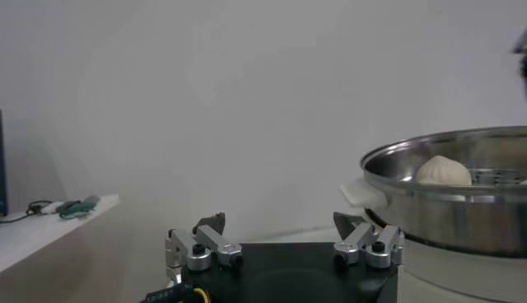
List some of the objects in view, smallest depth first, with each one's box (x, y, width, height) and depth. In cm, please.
- metal steamer pot: [343, 126, 184, 132], 25.5 cm
- white steamed bun: [416, 156, 56, 29], 42.3 cm
- green object: [59, 199, 38, 21], 52.1 cm
- black cable: [0, 200, 53, 24], 60.0 cm
- black monitor: [0, 110, 7, 106], 62.6 cm

